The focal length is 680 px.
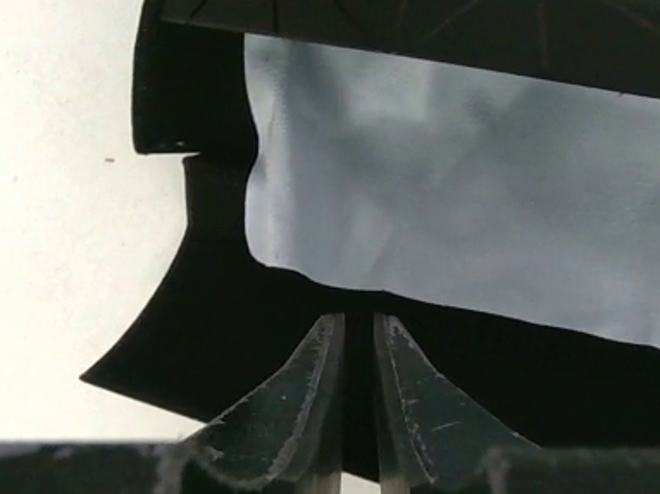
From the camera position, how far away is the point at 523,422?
150 mm

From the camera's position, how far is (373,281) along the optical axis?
0.161m

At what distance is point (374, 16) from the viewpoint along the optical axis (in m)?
0.136

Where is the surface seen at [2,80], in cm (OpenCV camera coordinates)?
(-9.8, -5.0, 20.7)

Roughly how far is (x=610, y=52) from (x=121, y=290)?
0.147 meters

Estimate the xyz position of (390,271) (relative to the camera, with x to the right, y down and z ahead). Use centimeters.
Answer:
(1.4, 0.6, 16.0)

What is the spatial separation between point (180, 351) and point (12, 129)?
0.304 ft

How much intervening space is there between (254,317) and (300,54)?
6.6 cm

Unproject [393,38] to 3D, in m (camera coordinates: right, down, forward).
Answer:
(0.013, -0.041, 0.133)

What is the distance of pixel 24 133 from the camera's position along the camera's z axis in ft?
0.677

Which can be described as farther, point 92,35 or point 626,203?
point 92,35

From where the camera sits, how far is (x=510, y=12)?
0.127 meters

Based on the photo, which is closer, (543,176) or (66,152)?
(543,176)

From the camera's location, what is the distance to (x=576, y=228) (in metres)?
0.152

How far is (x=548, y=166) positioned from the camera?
152 mm

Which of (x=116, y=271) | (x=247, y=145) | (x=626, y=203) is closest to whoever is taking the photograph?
(x=626, y=203)

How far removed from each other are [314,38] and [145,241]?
0.282 ft

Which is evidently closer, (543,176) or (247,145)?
(543,176)

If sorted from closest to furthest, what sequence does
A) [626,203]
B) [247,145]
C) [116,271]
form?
[626,203]
[247,145]
[116,271]

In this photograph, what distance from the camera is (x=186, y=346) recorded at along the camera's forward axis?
17.2 centimetres

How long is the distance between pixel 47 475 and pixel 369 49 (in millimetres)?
115

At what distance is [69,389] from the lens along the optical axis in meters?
0.214

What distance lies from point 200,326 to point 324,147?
0.055 meters
